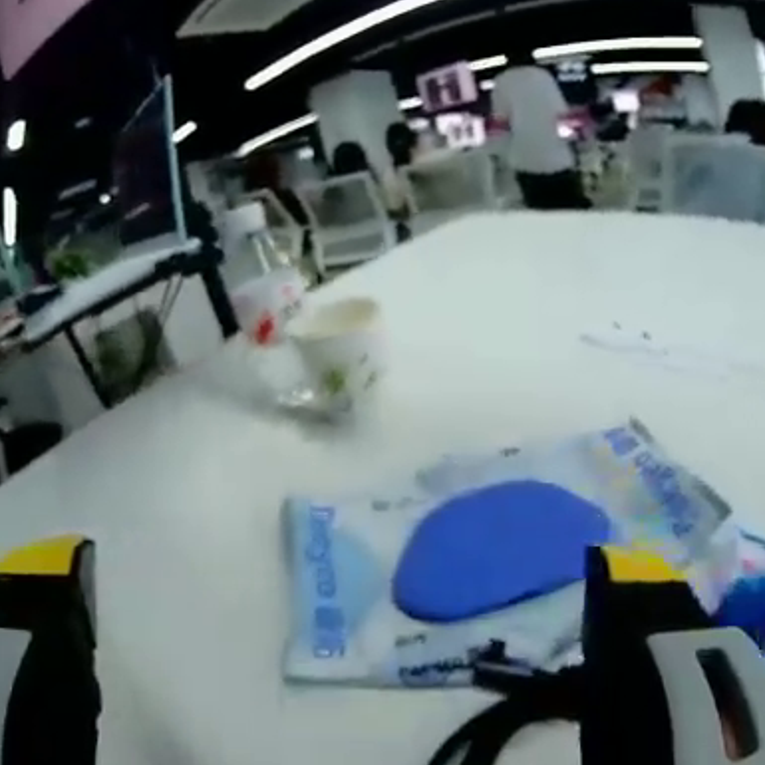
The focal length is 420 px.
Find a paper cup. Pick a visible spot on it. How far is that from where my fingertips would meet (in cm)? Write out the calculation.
Where the fingertips would meet: at (368, 534), depth ≈ 12.8 cm
Paper cup: at (338, 336), depth ≈ 28.7 cm
Ahead = object depth − fingertip depth = 28.7 − 12.8 = 15.9 cm
Right of the fingertips ≈ -0.8 cm
Down from the fingertips ≈ -7.3 cm
Total distance = √(ahead² + right² + down²) = √(15.9² + (-0.8)² + (-7.3)²) = 17.5 cm
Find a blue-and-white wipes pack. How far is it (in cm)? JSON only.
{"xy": [350, 634], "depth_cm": 16.3}
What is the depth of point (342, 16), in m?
3.243
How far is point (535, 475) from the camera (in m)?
0.208
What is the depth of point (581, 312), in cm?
38.3
